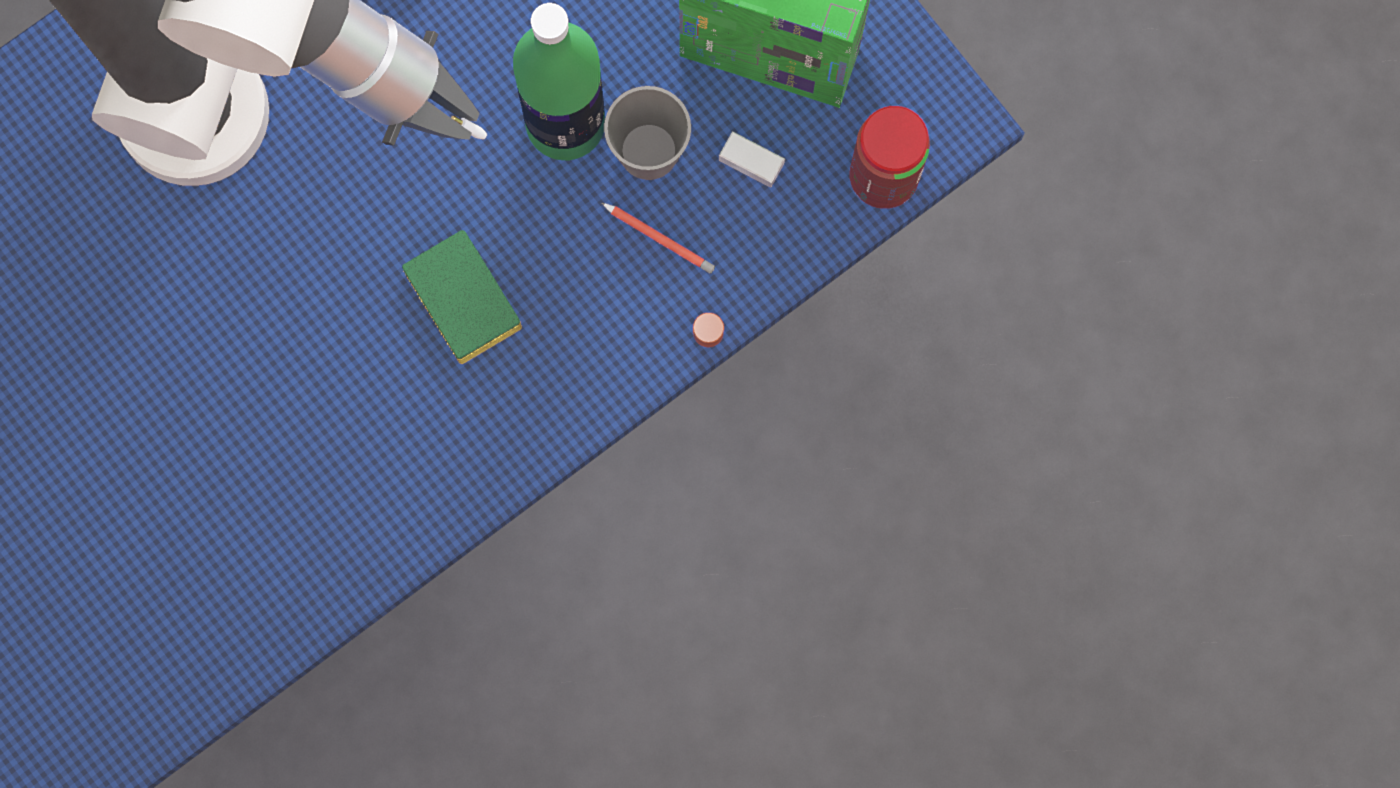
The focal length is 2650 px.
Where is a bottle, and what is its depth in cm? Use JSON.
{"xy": [559, 86], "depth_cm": 229.7}
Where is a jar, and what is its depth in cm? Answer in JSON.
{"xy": [889, 157], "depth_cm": 236.4}
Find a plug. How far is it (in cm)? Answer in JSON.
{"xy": [471, 127], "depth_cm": 223.6}
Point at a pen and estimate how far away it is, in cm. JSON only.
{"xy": [660, 238], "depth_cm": 247.8}
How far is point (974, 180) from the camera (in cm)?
336.1
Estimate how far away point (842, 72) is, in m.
2.402
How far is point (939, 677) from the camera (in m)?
3.249
